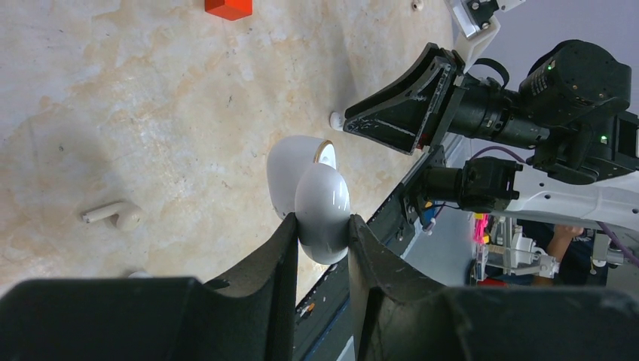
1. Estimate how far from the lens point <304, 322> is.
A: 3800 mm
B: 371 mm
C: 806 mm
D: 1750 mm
B
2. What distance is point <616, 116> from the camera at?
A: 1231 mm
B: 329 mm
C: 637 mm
B
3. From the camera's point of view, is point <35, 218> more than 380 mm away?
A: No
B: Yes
A
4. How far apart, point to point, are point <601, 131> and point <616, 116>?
27 mm
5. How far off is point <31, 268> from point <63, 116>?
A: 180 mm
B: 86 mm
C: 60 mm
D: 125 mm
B
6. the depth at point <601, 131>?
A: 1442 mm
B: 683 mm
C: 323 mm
C
